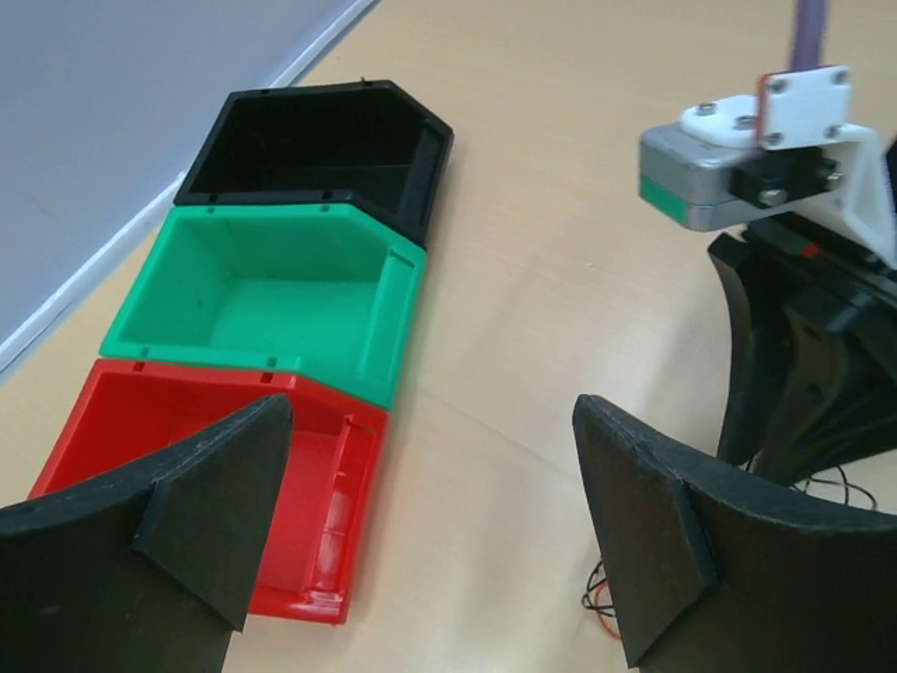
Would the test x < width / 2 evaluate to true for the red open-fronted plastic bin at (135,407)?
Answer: yes
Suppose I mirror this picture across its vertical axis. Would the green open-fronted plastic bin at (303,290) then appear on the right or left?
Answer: right
